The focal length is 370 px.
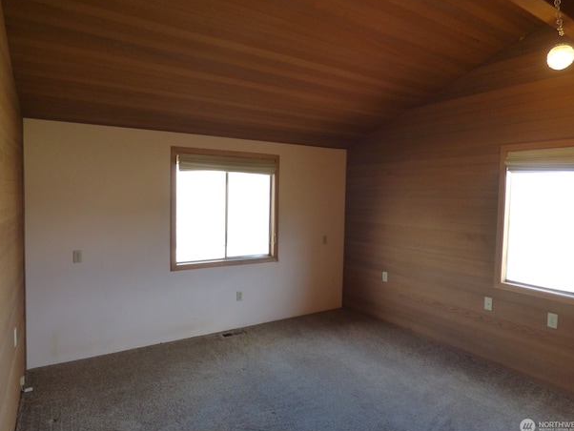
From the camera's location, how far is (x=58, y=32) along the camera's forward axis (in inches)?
90.6

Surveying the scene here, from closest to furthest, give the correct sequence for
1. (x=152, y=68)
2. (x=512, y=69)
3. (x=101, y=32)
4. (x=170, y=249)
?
(x=101, y=32), (x=152, y=68), (x=512, y=69), (x=170, y=249)

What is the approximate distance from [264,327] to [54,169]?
274 centimetres

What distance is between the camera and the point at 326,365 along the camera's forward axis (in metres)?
3.44

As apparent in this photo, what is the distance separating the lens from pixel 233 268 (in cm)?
430

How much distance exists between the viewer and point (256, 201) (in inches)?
177

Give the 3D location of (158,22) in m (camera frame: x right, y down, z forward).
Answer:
(-0.80, -1.21, 2.32)

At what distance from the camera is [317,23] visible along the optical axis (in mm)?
2539

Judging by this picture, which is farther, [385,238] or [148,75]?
[385,238]

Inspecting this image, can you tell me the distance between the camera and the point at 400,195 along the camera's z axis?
4.33 m

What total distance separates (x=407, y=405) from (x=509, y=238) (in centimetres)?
177

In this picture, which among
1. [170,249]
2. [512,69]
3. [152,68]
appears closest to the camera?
[152,68]

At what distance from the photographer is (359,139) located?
4.82 meters

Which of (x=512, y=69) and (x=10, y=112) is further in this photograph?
(x=512, y=69)

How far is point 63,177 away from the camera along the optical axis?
3.32 m

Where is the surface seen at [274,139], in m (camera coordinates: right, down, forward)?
(-0.15, -0.90, 4.39)

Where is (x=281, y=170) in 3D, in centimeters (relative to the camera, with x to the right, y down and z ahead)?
(-6, -56, 456)

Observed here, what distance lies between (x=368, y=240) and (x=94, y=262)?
3.15 meters

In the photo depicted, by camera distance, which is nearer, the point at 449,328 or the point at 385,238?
the point at 449,328

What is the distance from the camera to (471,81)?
3.58 metres

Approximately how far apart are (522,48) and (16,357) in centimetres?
468

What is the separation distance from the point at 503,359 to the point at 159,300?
3.38 metres

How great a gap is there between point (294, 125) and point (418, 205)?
5.41 feet
